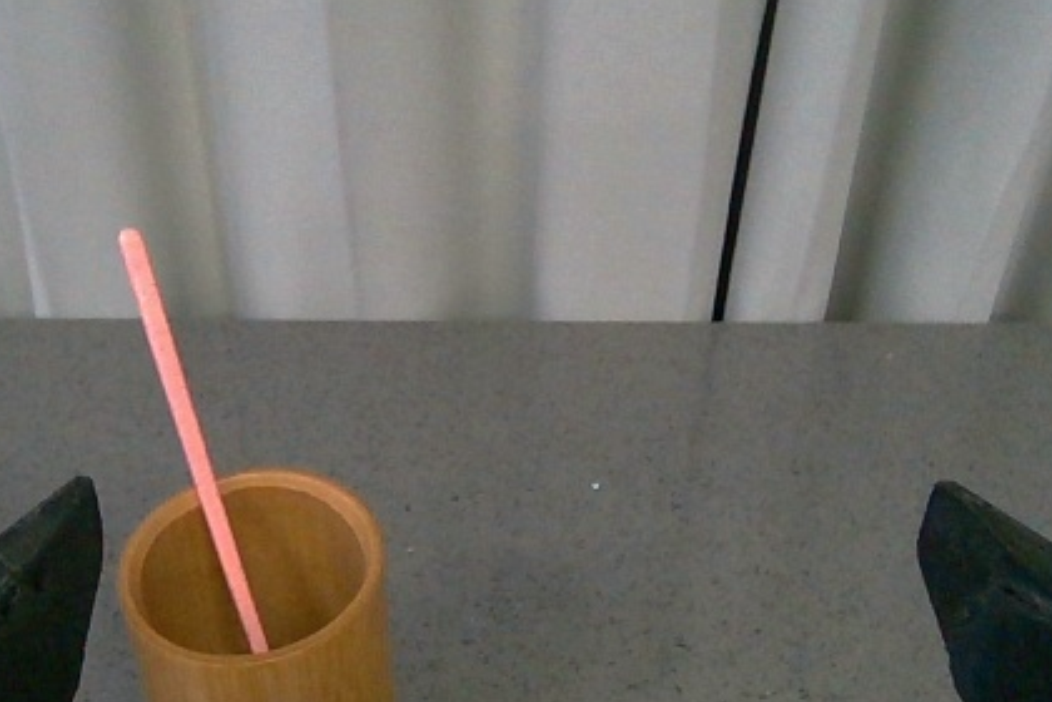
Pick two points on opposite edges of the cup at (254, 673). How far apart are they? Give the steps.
Physical size: about 6.9 cm
Edges: (144, 681), (389, 665)
Apparent size = sqrt((389 - 144)^2 + (681 - 665)^2) = 246 px
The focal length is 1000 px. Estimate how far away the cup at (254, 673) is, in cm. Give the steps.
Distance from the camera = focal length * physical size / apparent size = 1000 * 6.9 / 246 = 28.0 cm
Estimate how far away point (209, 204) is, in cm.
65.7
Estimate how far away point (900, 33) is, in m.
0.570
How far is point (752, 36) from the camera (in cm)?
55.4
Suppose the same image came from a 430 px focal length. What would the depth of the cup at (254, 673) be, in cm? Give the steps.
Distance from the camera = focal length * physical size / apparent size = 430 * 6.9 / 246 = 12.1 cm
